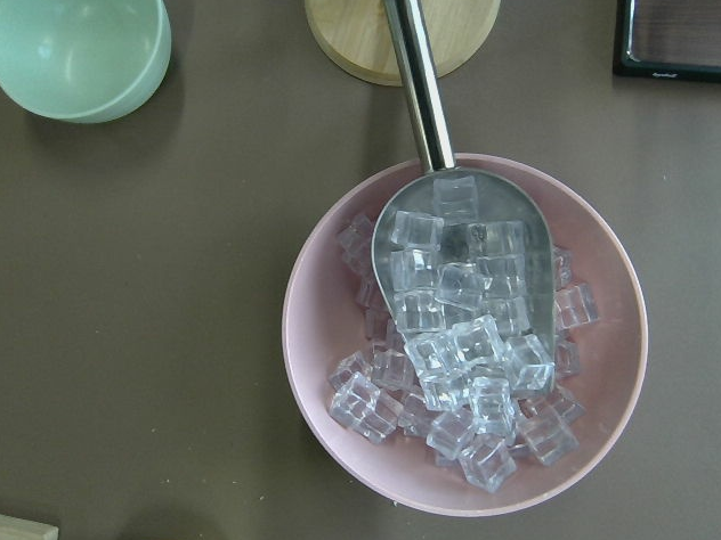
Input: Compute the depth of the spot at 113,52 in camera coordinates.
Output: Approximately 42.1 centimeters.
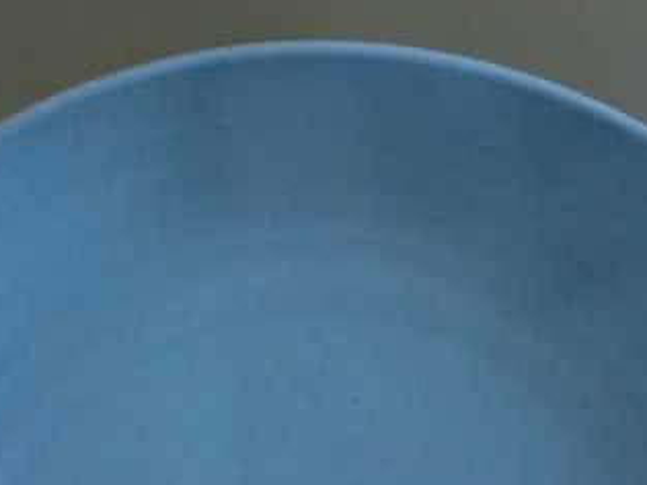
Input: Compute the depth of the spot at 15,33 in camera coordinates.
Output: Approximately 20.5 centimeters.
